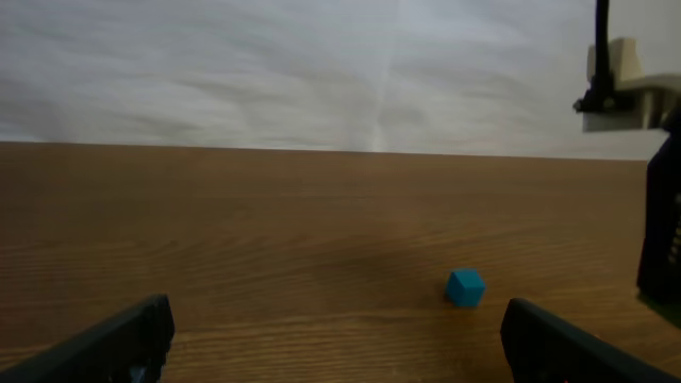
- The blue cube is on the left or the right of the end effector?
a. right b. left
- a.
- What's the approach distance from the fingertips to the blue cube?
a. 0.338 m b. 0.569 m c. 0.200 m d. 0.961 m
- c.
